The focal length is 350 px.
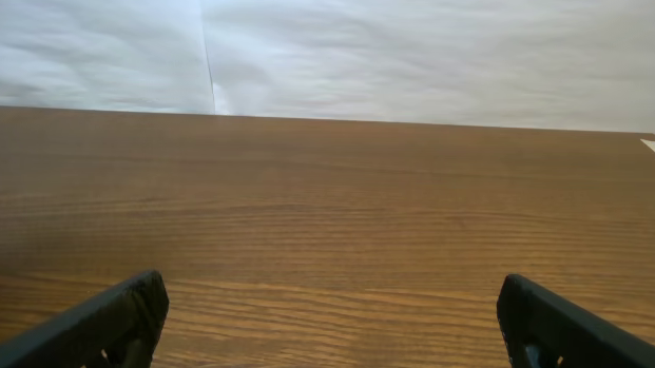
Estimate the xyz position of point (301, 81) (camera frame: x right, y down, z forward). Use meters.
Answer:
(-0.045, -0.176, 0.595)

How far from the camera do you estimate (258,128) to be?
0.590m

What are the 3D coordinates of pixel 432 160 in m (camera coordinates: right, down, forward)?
(0.156, -0.034, 0.510)

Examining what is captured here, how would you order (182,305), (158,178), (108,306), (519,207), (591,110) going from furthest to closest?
(591,110), (158,178), (519,207), (182,305), (108,306)

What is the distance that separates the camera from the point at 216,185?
0.447 metres

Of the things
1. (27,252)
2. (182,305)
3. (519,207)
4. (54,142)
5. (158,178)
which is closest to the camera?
(182,305)

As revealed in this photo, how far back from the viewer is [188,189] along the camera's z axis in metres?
0.436

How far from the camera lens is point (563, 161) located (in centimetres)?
51.9

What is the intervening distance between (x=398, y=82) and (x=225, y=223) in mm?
377

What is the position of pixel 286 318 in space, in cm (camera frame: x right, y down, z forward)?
(-3.4, 11.1, 28.2)

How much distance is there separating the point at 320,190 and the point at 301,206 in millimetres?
40

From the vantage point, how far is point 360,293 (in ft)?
1.005

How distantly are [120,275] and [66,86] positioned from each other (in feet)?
1.614

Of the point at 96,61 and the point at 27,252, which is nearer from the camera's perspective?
the point at 27,252

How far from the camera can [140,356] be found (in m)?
0.087

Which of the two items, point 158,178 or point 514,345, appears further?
point 158,178

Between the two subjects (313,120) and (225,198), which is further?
(313,120)

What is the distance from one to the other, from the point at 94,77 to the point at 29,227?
350 mm

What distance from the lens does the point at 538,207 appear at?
42.0 cm

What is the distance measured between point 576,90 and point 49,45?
896 mm

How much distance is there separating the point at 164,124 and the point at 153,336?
57.1cm

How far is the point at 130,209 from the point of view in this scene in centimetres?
39.9

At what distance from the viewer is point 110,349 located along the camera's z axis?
7.7cm
